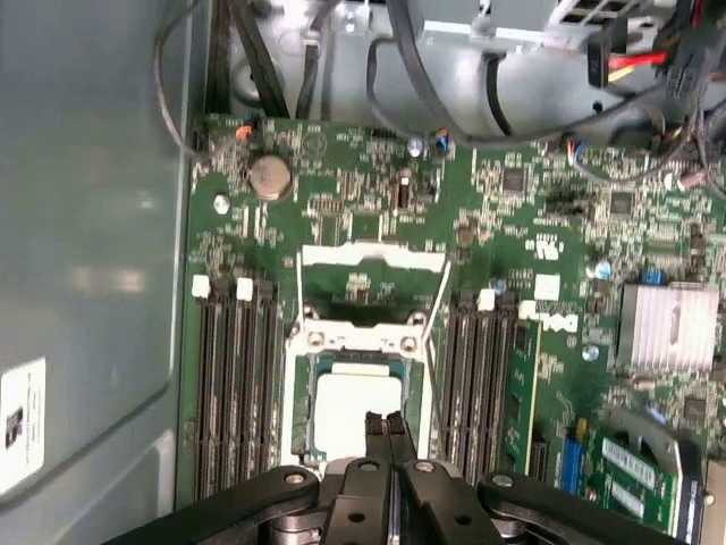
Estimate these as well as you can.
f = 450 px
Distance between the cpu @ [353, 402] and the spot at [399, 468] please About 4.3 in apart.
What's the depth to the cpu @ [353, 402]? I'd estimate 8.9 in.
Seen from the camera, which is farther off, the spot at [421, 441] or the spot at [399, 468]? The spot at [421, 441], I'd say.
What's the as-the-crow-flies distance from the spot at [104, 372] to the spot at [551, 221]? Straight line: 8.5 in.
Range to the spot at [104, 372]? I'd say 6.3 in.
Estimate depth: the spot at [551, 221]. Around 9.3 in.
what is distance of the spot at [508, 187] to the camera About 9.2 in from the camera.
